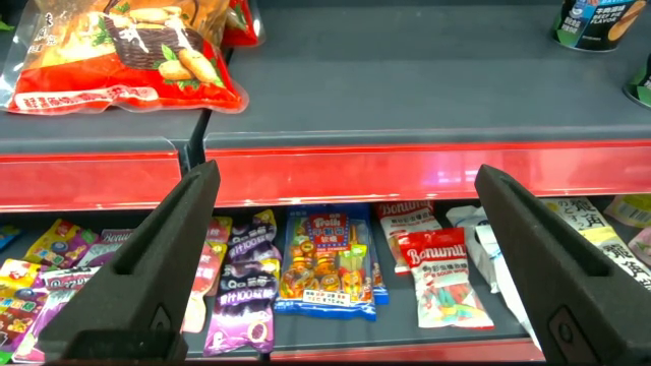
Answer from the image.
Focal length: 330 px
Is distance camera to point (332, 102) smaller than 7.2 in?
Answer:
Nope
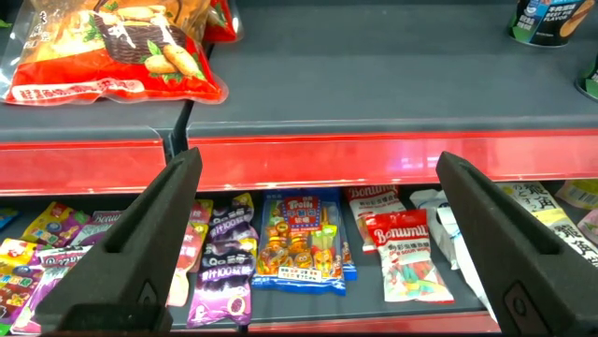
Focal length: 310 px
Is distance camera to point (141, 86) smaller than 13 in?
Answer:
Yep
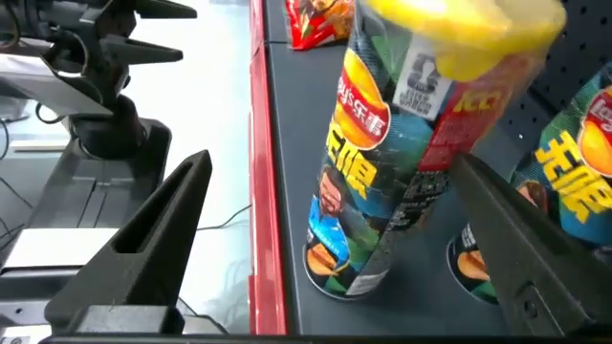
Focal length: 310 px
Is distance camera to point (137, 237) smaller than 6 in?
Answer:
Yep
